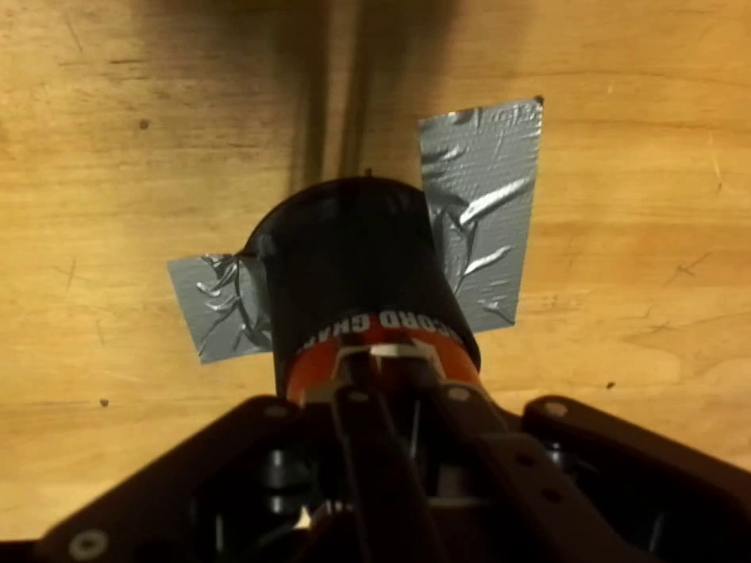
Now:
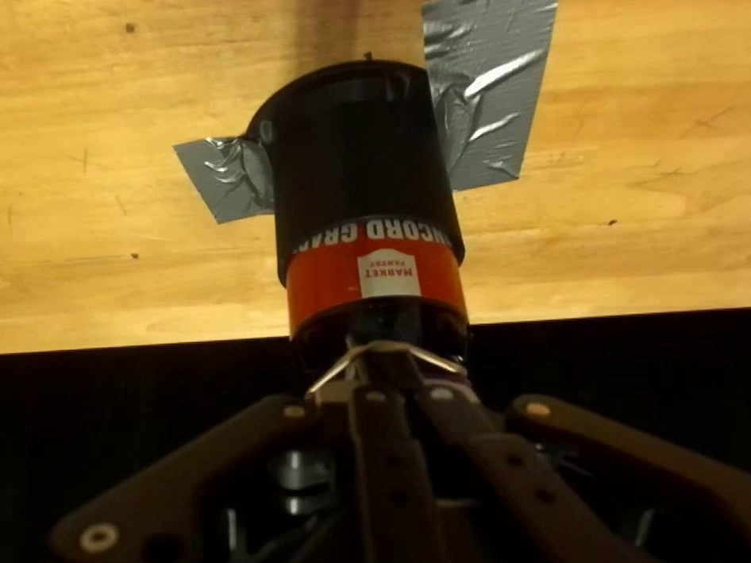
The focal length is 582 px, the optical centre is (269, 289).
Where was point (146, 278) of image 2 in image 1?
[111, 436]
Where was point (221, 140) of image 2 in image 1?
[217, 256]
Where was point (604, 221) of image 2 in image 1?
[602, 384]
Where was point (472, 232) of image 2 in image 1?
hidden
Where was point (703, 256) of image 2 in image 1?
[705, 436]
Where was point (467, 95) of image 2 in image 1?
[462, 221]
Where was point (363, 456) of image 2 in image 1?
on the gripper
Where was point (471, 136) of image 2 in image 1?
[467, 269]
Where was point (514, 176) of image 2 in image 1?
[510, 321]
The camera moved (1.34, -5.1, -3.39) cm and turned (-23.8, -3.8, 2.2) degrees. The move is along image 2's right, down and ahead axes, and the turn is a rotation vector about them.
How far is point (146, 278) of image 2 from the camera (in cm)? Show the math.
In image 1: (111, 436)
Lens distortion: small
With the camera's turn undone = (111, 436) rotated by (23.8, 3.8, -2.2) degrees = (156, 195)
Disparity in y = 195 - 278 = -83 px
Pixels from centre = 195 - 289 = -94 px
Depth = (focal length · move down - pixels from centre · move ahead) / disparity = (582 · (-5.1) - (-94) · (-3.39)) / (-83) = (-2968.2 - 318.66) / (-83) = -3286.86 / (-83) = 39.6 cm
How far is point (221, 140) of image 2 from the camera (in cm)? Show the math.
In image 1: (217, 256)
Lens distortion: small
With the camera's turn undone = (217, 256) rotated by (23.8, 3.8, -2.2) degrees = (246, -6)
Disparity in y = -6 - 140 = -146 px
Pixels from centre = -6 - 289 = -295 px
Depth = (focal length · move down - pixels from centre · move ahead) / disparity = (582 · (-5.1) - (-295) · (-3.39)) / (-146) = (-2968.2 - 1000.05) / (-146) = -3968.25 / (-146) = 27.2 cm
